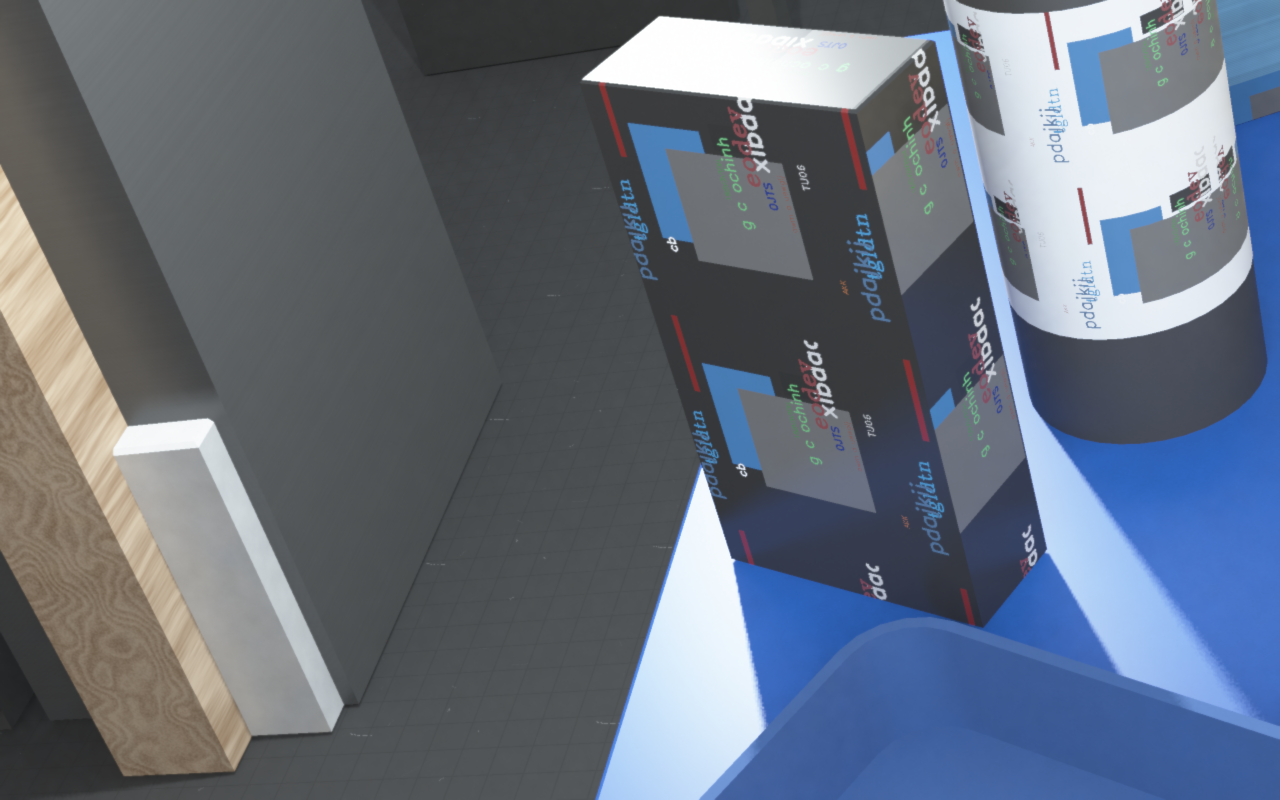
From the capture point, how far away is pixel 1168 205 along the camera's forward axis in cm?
65.4

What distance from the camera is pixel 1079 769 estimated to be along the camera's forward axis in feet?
1.938

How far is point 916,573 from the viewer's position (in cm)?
65.3

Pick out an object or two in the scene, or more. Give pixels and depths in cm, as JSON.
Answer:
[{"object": "box", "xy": [824, 306], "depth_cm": 60.8}]

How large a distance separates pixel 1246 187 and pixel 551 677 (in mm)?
1223

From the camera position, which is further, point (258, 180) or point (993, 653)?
point (258, 180)

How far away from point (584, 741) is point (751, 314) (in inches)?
50.38

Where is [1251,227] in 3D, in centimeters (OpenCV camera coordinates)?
(21.1, -6.0, 78.2)

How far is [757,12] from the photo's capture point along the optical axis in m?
2.647

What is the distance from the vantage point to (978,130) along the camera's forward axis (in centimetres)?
66.9

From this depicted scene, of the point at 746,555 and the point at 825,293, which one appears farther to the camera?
the point at 746,555

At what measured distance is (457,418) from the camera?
88.32 inches

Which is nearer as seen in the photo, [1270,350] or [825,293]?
[825,293]

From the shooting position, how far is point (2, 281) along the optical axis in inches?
66.96

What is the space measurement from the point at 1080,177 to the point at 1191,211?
0.036 metres

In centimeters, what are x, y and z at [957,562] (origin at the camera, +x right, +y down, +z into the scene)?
(9.0, 4.6, 63.9)

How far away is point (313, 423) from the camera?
1.953 meters

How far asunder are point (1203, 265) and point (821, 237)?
0.142 metres
